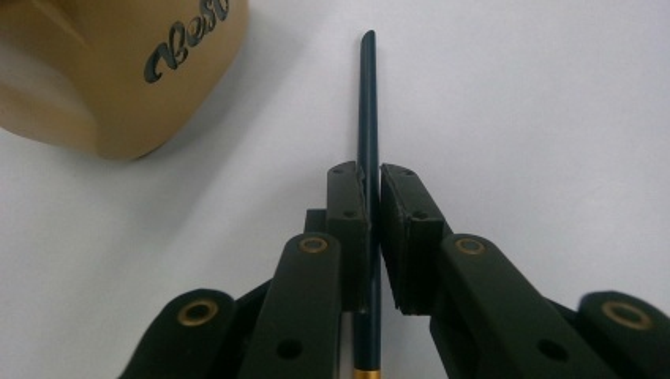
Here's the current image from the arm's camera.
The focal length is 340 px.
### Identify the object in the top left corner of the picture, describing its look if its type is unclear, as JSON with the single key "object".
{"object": "tan rounded object with dark cursive lettering"}

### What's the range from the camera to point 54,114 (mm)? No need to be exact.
79mm

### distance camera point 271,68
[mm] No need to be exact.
120mm

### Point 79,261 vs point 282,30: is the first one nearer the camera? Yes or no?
yes

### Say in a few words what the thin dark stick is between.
the gripper's jaws

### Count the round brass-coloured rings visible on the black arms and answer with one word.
four

